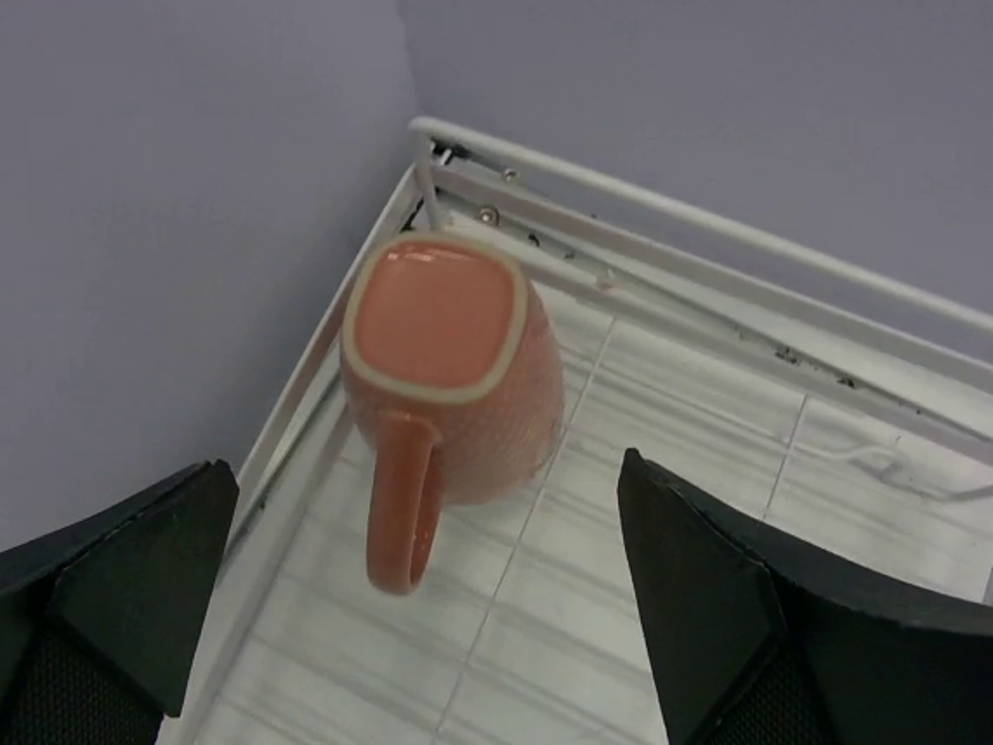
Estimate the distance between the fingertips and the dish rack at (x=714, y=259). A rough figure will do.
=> approximately 25cm
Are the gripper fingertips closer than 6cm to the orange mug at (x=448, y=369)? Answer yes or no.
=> yes
